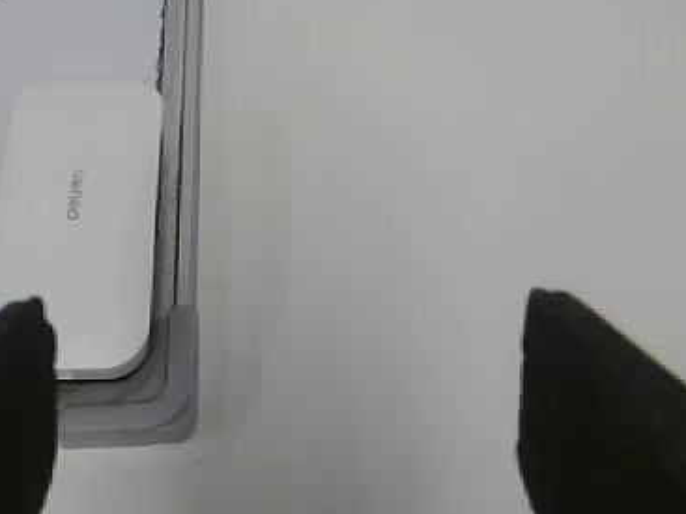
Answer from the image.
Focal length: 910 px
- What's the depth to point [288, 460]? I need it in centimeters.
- 34.3 centimeters from the camera.
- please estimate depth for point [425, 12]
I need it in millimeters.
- Depth: 475 millimeters.
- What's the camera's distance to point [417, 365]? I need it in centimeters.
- About 36.9 centimeters from the camera.
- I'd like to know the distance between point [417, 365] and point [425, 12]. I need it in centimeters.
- The distance is about 20.2 centimeters.
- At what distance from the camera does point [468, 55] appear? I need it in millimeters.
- It's 462 millimeters away.
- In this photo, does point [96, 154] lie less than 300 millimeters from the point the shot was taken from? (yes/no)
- no
